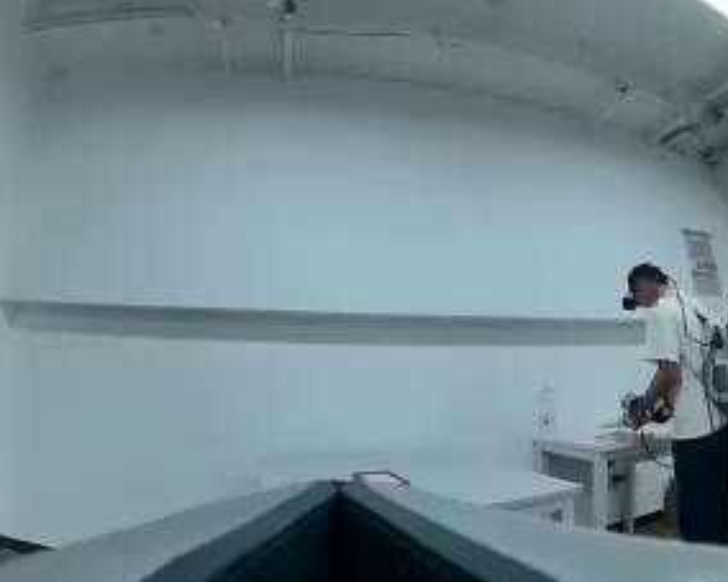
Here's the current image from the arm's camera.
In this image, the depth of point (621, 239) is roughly 2.46 m.
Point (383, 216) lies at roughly 2.11 m from the camera.
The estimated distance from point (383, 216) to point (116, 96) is 1.82 m.
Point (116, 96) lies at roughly 1.97 m from the camera.
